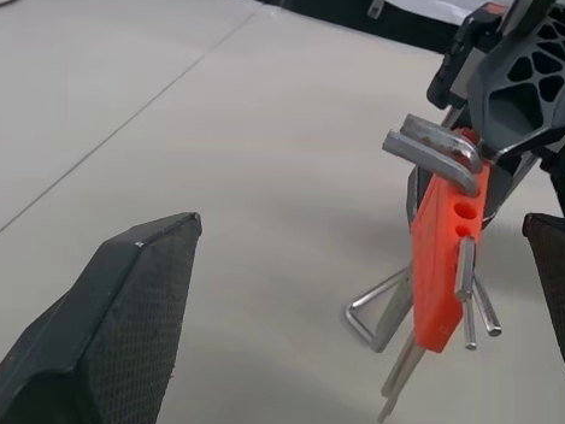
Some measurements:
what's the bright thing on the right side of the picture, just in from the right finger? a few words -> an orange hex key holder
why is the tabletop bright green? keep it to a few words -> it isn't green, it's a pale off-white
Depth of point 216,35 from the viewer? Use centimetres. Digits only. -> 58.4
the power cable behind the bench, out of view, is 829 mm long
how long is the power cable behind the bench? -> the power cable behind the bench is 829 mm long.
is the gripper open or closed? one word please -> open
